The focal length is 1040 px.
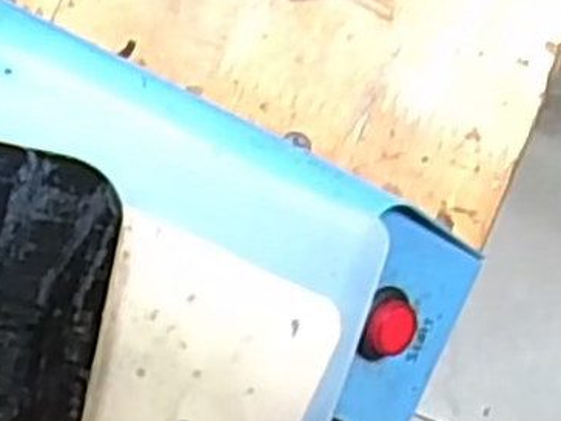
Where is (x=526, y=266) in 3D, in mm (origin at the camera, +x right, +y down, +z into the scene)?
(238, 53, 1025)

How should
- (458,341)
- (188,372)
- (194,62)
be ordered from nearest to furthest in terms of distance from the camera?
(188,372) → (194,62) → (458,341)

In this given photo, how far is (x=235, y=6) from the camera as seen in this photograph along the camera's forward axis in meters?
0.294

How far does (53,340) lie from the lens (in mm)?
155

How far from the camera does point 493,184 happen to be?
1.003ft

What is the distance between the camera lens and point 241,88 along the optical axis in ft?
0.967

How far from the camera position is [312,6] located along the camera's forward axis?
29.6cm

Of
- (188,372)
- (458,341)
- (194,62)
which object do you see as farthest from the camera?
(458,341)

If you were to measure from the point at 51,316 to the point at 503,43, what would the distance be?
0.192 metres

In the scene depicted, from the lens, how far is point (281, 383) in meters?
0.163

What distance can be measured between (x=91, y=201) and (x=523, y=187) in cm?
89.9

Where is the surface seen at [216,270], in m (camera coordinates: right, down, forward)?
(-0.010, 0.009, 0.161)

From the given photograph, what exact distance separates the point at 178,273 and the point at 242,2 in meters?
0.151

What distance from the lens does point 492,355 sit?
40.46 inches

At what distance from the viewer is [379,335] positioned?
0.235 metres

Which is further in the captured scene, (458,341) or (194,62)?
(458,341)

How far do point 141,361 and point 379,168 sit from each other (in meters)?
0.156

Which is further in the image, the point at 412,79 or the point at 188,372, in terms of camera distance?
the point at 412,79

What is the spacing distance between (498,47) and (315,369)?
0.169m

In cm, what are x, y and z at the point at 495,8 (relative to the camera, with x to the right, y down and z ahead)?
(6.3, -5.9, 30.5)

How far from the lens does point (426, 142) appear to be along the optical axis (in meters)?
0.303

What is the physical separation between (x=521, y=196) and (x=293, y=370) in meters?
0.881
